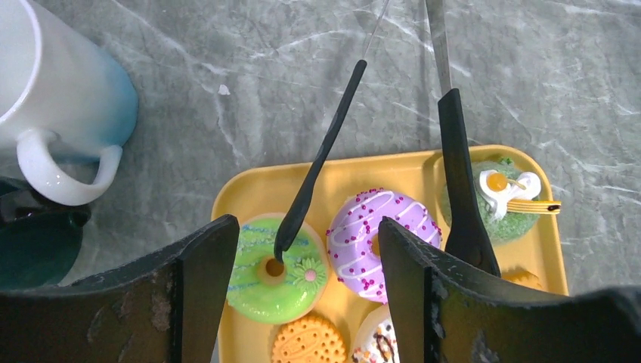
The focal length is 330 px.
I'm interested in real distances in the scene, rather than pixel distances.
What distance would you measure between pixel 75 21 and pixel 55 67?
0.129 metres

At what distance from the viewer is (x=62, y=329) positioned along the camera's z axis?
5.1 centimetres

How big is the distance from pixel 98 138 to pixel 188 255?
0.159 m

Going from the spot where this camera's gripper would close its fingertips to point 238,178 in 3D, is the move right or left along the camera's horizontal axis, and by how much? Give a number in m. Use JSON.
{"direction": "left", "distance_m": 0.048}

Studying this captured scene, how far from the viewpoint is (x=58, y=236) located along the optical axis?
0.211m

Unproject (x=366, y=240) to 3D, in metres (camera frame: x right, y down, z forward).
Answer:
(0.028, 0.033, 0.192)

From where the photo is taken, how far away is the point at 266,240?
0.195 metres

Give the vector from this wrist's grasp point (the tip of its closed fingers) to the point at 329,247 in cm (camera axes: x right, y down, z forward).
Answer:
(1.2, 2.2, 5.0)

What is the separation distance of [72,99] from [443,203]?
22.9 cm

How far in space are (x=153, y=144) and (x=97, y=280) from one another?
18.7 cm

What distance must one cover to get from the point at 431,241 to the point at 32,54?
25.4 centimetres

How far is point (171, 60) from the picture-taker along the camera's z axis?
24.6 centimetres

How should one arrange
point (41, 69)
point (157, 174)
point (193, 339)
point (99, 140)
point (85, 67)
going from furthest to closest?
1. point (157, 174)
2. point (99, 140)
3. point (85, 67)
4. point (41, 69)
5. point (193, 339)

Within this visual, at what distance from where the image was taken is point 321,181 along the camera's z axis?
22.6cm

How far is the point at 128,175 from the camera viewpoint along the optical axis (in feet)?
0.783

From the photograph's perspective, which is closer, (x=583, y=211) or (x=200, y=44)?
(x=583, y=211)

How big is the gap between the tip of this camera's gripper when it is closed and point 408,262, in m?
0.060

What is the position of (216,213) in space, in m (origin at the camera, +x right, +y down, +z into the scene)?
(-0.069, 0.020, 0.219)

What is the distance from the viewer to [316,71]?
23.9 cm

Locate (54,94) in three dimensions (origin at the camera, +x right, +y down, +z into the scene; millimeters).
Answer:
(-136, -45, 166)

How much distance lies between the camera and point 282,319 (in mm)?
194

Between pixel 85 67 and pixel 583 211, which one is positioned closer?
pixel 85 67

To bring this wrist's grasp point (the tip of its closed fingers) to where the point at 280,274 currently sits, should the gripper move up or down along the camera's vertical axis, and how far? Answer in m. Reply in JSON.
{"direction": "down", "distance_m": 0.037}

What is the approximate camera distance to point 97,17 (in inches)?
9.98

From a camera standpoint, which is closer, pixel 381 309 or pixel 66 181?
pixel 66 181

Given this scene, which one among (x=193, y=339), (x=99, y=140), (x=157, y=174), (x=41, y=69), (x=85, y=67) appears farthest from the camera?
(x=157, y=174)

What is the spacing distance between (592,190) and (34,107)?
334 mm
